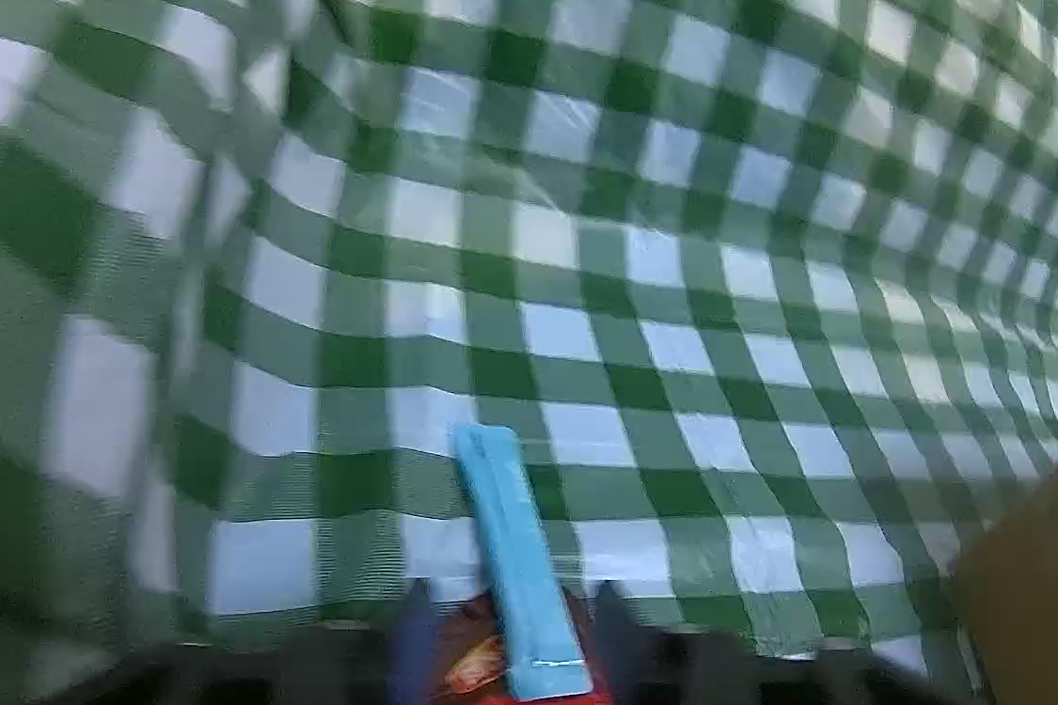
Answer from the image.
1. In a horizontally flipped print of this photo, which half, right or left, should you tell a friend to check for the part of the green-and-white checked cloth seen at (x=723, y=193)?
Left.
2. If this image were displayed mirrored, would the part of the green-and-white checked cloth seen at (x=723, y=193) show up on the right or left half?
Left.
